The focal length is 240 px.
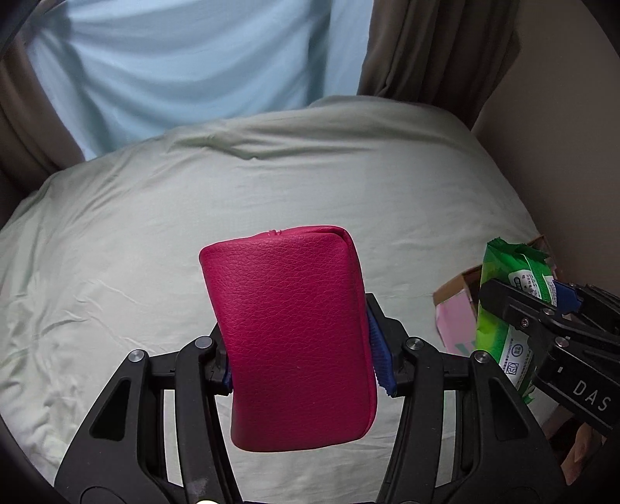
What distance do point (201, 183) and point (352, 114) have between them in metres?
0.414

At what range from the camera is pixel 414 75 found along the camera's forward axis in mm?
537

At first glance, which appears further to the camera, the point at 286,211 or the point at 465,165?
the point at 465,165

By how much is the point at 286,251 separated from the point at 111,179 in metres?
0.686

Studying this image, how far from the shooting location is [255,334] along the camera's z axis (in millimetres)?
78

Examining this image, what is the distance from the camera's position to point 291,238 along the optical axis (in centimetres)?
9.0

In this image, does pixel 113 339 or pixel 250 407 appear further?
pixel 113 339

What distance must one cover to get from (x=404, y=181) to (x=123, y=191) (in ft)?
2.312

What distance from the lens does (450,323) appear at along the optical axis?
31.1cm

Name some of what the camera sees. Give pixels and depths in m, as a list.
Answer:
- box (457,309): 0.296 m
- magenta leather pouch (290,333): 0.080 m

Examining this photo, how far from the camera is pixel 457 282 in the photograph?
0.295 metres

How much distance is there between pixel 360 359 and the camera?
0.082 meters

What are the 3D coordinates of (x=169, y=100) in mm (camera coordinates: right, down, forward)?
(-448, -462, 578)

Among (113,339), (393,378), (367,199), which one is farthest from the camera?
(367,199)

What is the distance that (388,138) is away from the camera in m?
0.576

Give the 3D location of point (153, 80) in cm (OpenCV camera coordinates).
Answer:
(-48.3, -50.8, 49.6)

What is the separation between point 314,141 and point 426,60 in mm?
492

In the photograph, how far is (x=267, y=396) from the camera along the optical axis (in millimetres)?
73
